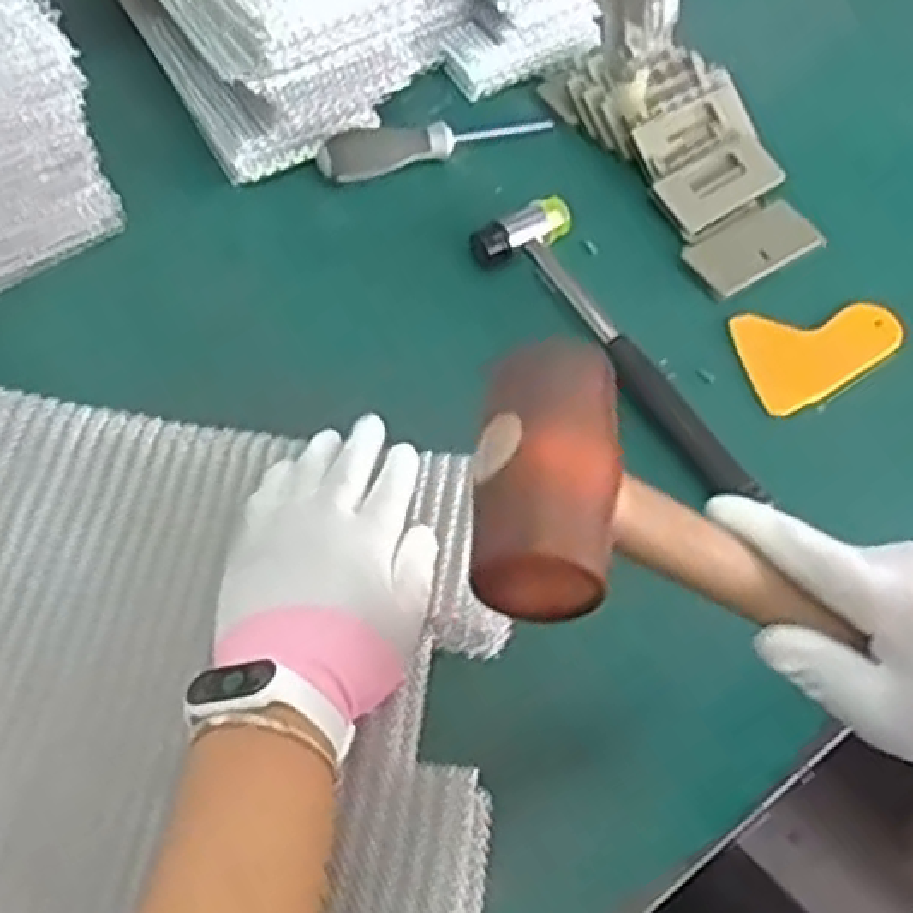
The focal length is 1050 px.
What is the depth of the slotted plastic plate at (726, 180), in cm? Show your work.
Opposite edges: (667, 216), (768, 152)
Physical span parallel to the image plane ≈ 7.7 cm
Apparent span = sqrt((768 - 667)^2 + (216 - 152)^2) = 120 px
Depth = focal length * physical span / apparent span = 1050 * 7.7 / 120 = 67.4 cm
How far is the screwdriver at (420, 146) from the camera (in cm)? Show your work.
Opposite edges: (315, 163), (555, 124)
Physical span parallel to the image plane ≈ 15.8 cm
Apparent span = sqrt((555 - 315)^2 + (163 - 124)^2) = 243 px
Depth = focal length * physical span / apparent span = 1050 * 15.8 / 243 = 68.3 cm
